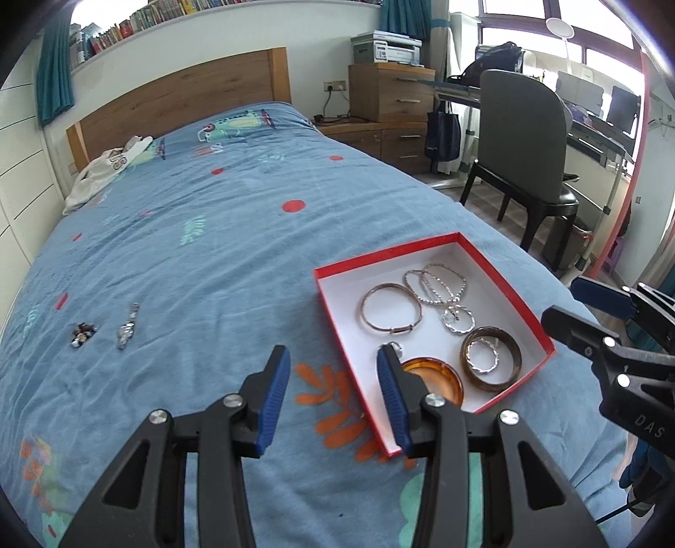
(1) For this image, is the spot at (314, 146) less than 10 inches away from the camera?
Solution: no
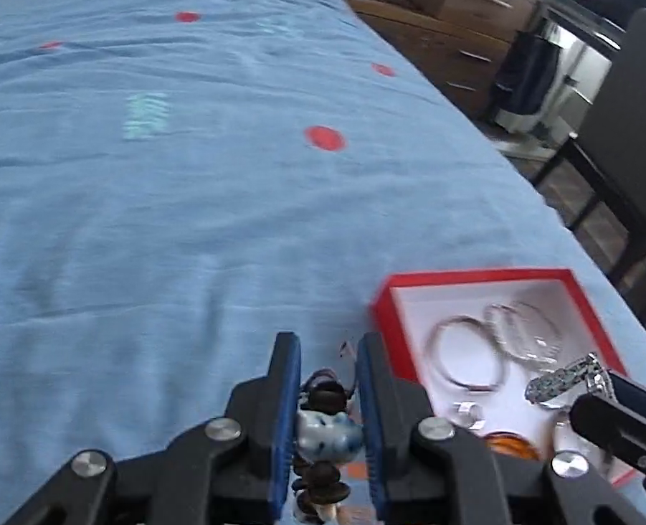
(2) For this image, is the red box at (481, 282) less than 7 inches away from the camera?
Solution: no
